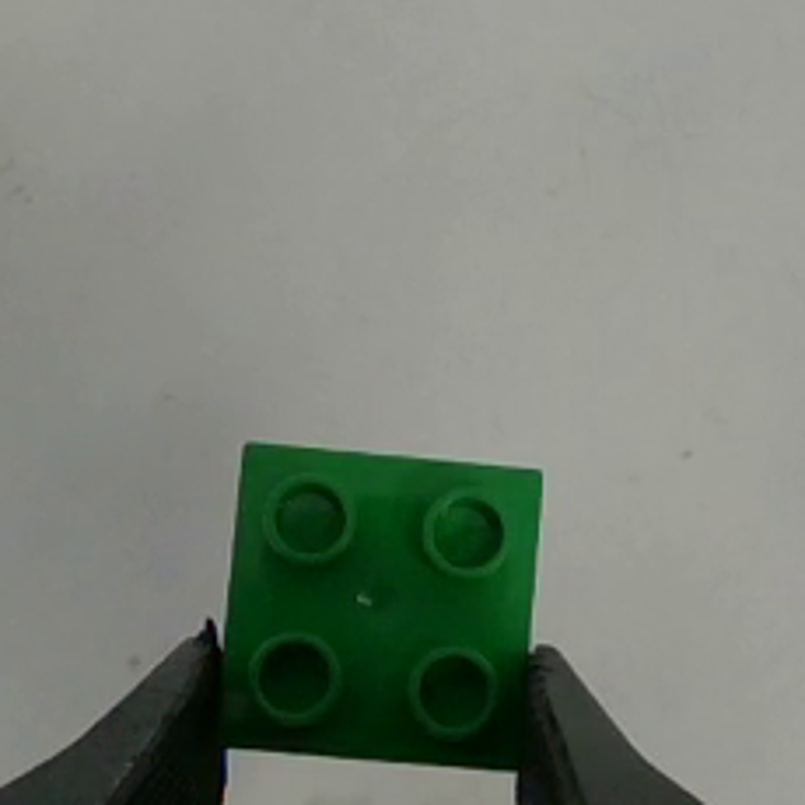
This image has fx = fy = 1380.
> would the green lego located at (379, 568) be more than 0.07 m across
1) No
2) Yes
1)
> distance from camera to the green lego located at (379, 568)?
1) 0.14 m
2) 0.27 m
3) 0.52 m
1)
